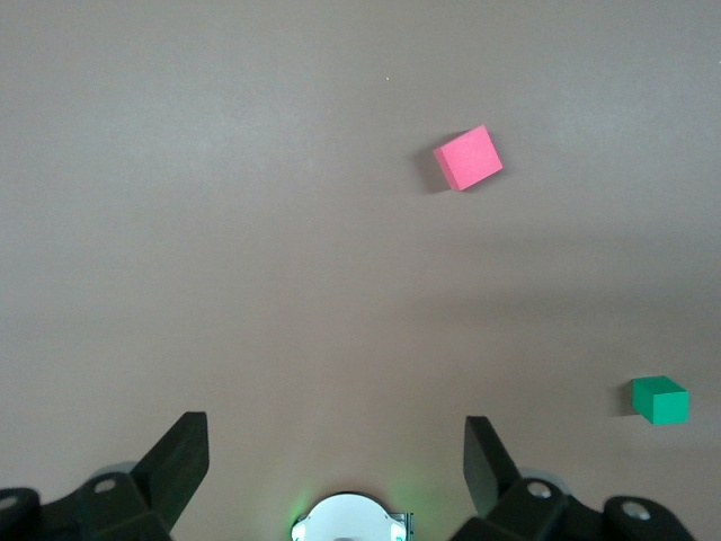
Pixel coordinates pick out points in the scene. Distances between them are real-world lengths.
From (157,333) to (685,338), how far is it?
797 mm

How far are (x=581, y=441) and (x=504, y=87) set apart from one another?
1.804 feet

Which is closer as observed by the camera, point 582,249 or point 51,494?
point 582,249

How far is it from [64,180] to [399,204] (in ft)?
1.548

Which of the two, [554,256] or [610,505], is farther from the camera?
[554,256]

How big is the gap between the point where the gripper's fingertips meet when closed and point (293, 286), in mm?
486

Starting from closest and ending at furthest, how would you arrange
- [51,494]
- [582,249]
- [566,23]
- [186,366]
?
[566,23] < [582,249] < [186,366] < [51,494]

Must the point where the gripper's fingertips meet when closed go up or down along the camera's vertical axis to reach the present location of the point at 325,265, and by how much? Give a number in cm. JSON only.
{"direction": "up", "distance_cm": 7.7}

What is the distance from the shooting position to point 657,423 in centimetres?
62.5

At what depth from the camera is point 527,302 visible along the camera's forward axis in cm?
64.1

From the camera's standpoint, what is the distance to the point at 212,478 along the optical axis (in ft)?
2.335

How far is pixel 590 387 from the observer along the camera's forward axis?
66.9 centimetres

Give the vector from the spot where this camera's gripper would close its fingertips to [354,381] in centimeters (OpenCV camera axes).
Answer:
(-0.5, 10.1, 50.7)

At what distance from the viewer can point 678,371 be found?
663mm

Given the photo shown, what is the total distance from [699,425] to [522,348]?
31.6 cm

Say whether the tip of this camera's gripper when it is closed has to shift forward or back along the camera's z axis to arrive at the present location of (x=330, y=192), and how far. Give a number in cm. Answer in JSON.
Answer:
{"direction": "forward", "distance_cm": 44.4}

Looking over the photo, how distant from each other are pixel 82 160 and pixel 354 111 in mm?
384

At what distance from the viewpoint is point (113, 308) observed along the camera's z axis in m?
0.649

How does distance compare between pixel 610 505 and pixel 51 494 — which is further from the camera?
pixel 51 494

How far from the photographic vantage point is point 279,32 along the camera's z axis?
1.850ft

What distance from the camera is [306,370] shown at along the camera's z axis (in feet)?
2.190

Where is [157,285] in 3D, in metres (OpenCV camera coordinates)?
(-0.305, 0.015, 0.641)

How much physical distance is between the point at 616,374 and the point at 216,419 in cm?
62.5

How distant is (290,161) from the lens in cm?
60.0

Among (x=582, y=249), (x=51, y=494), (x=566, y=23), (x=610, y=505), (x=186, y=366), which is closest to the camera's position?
(x=610, y=505)

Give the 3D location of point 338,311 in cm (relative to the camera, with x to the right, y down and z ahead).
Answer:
(-3.8, 5.4, 64.7)

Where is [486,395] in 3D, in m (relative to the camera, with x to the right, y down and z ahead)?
(0.189, 0.185, 0.674)
